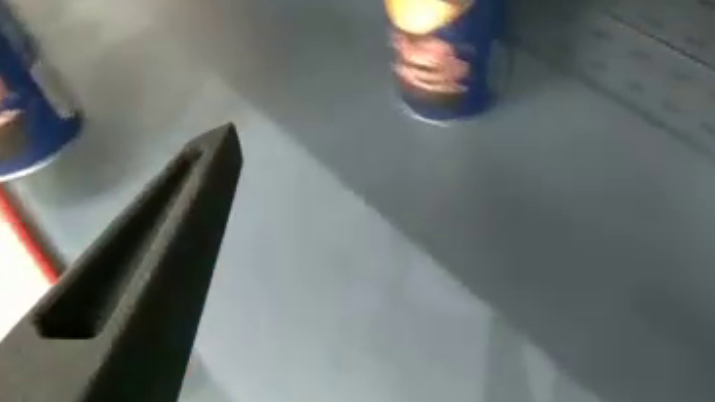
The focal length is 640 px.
camera to point column 600, row 131 distance pls
a) 0.19 m
b) 0.70 m
c) 0.37 m
-> c)
Could you work out the distance between point column 483, row 14 and point column 36, row 324?
a) 0.27 m
b) 0.17 m
-> a)
For this photo, is point column 483, row 14 or point column 153, row 30 closer to the camera?
a) point column 153, row 30
b) point column 483, row 14
-> b)
Pick the farther one: point column 36, row 324 or point column 49, row 242.
a) point column 49, row 242
b) point column 36, row 324
-> a)
